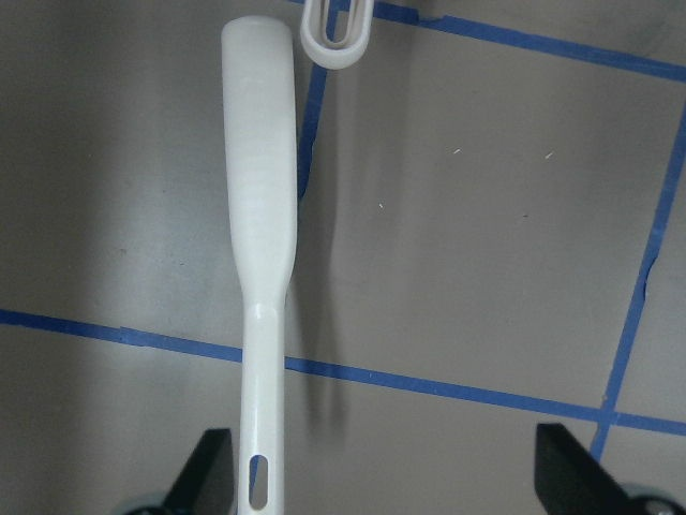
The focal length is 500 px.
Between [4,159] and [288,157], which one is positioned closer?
[288,157]

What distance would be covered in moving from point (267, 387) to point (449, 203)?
0.166 m

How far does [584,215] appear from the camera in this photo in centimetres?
33.5

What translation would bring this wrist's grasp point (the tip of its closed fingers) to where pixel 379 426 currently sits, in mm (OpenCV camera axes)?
(13, 61, 191)

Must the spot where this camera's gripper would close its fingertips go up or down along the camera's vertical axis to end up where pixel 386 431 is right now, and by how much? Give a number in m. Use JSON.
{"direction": "down", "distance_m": 0.065}

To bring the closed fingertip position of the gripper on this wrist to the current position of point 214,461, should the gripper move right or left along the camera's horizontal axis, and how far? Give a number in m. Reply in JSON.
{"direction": "left", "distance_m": 0.045}

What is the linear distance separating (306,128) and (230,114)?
0.065 m

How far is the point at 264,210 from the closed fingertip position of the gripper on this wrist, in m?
0.147

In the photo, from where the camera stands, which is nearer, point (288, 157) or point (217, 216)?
point (288, 157)

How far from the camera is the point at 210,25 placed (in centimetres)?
30.8

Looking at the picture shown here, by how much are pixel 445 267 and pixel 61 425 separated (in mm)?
286

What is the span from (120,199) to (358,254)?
0.521ft

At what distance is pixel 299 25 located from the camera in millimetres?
309

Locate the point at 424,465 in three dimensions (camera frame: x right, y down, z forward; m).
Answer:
(0.058, 0.148, 0.358)

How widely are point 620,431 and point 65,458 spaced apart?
1.299 ft

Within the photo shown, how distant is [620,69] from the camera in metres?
0.321

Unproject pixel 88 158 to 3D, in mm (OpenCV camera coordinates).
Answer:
(-163, -64, 318)

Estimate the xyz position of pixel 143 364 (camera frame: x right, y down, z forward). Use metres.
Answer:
(-0.137, 0.072, 0.339)

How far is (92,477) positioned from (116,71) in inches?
10.93

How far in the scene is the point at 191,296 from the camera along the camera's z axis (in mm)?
333

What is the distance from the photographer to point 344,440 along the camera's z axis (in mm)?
352

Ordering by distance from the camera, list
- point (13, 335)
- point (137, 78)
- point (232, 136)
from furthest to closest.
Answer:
point (13, 335) > point (137, 78) > point (232, 136)

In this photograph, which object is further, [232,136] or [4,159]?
[4,159]

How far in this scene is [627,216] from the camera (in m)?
0.336

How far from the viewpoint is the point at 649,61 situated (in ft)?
1.053

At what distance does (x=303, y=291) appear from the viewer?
335mm

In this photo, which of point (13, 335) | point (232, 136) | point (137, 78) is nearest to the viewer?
point (232, 136)
